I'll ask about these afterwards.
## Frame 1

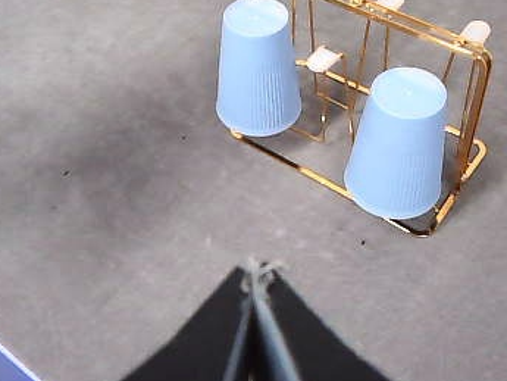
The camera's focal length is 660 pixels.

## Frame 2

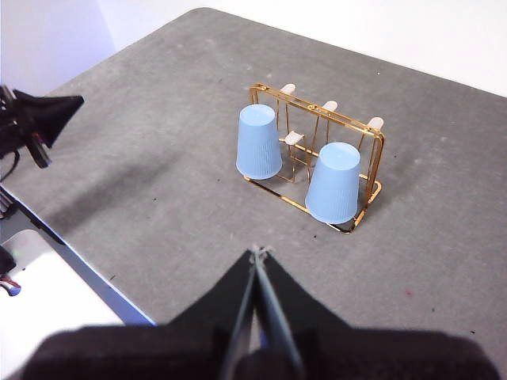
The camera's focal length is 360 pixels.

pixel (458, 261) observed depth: 534 mm.
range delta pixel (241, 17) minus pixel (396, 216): 455 mm.
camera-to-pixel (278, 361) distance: 85 mm.
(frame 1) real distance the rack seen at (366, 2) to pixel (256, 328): 432 mm.
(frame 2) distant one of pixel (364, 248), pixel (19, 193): Pixel (19, 193).
